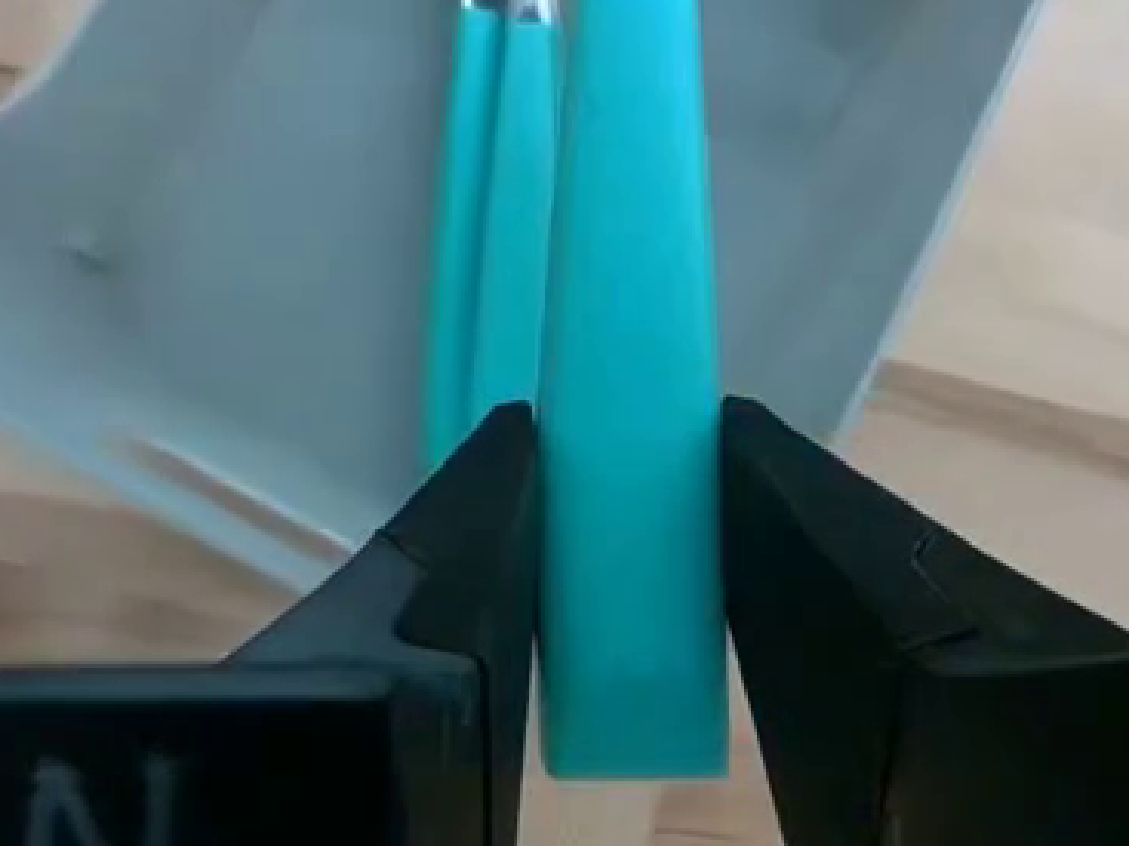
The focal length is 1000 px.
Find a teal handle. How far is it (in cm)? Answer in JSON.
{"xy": [635, 644], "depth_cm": 9.4}
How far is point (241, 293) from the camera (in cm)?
22.4
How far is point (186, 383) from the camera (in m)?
0.22
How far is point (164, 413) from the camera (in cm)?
22.0
